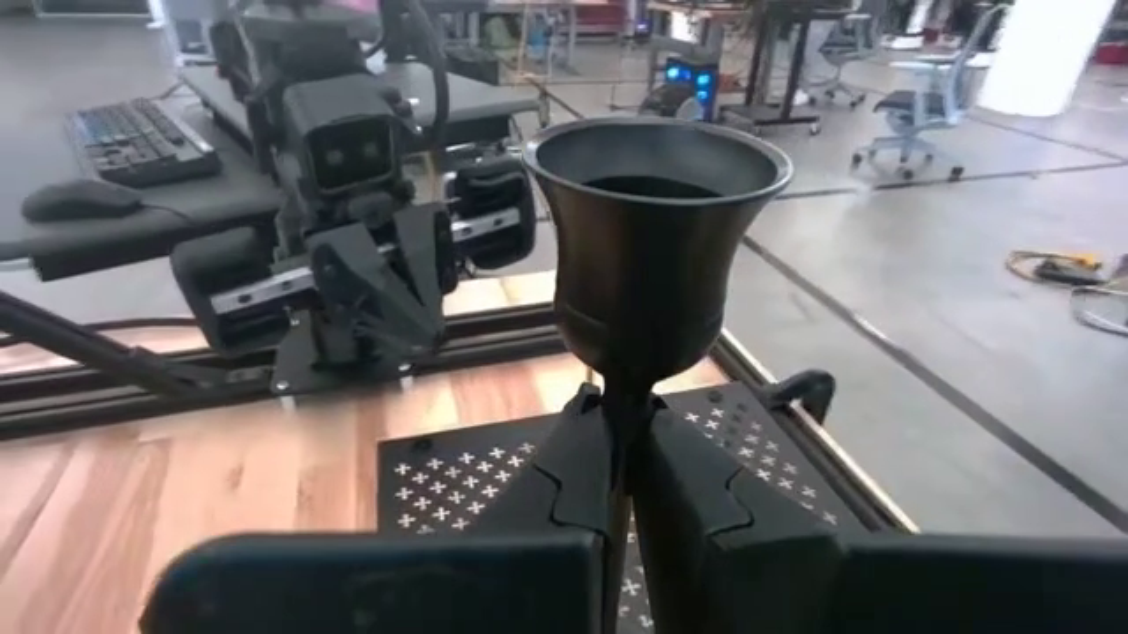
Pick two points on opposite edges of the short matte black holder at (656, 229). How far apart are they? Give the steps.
Real size ≈ 4.4 cm
Edge pixels: (571, 350), (679, 120)
Size in the image = sqrt((679 - 571)^2 + (350 - 120)^2) = 254 px
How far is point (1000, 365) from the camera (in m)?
2.042
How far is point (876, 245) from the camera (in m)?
2.906
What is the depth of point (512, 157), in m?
0.321
